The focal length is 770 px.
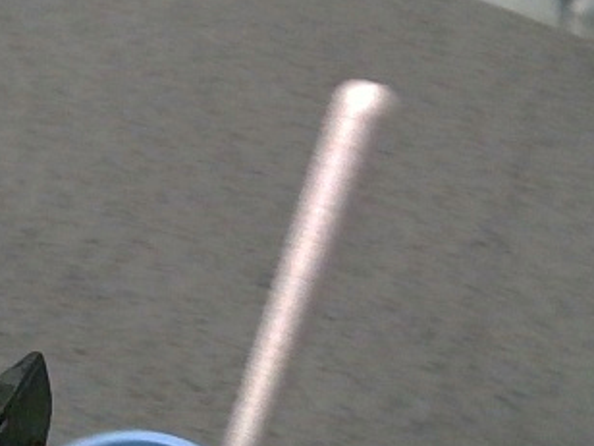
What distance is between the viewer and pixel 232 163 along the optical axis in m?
0.416

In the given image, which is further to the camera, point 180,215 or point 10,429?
point 180,215

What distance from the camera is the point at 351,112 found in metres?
0.116

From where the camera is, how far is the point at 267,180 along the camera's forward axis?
1.319 feet

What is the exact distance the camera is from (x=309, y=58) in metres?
0.467

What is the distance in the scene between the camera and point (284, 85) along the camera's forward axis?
0.453 meters

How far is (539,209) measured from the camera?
361 millimetres

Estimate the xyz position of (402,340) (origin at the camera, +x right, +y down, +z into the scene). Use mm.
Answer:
(44, 49, 326)

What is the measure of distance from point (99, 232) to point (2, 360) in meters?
0.080

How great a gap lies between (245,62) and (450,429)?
0.268 metres

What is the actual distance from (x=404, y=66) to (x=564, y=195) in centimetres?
13.1

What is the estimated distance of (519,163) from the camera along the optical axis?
0.383m

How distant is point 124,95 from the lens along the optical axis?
471 mm

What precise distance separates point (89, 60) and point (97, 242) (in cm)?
16.5

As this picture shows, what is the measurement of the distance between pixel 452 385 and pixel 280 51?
25.0 cm

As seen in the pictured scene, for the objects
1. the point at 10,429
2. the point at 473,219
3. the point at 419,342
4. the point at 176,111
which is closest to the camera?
the point at 10,429

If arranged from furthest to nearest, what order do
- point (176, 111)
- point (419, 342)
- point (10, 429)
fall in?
point (176, 111), point (419, 342), point (10, 429)

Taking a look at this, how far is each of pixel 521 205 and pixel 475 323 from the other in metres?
0.071

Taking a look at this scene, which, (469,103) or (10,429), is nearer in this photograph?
(10,429)

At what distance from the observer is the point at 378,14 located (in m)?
0.486

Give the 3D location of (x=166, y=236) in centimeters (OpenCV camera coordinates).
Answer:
(-6.6, 0.7, 38.7)

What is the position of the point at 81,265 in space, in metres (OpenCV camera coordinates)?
(-0.107, 0.021, 0.383)

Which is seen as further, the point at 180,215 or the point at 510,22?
the point at 510,22
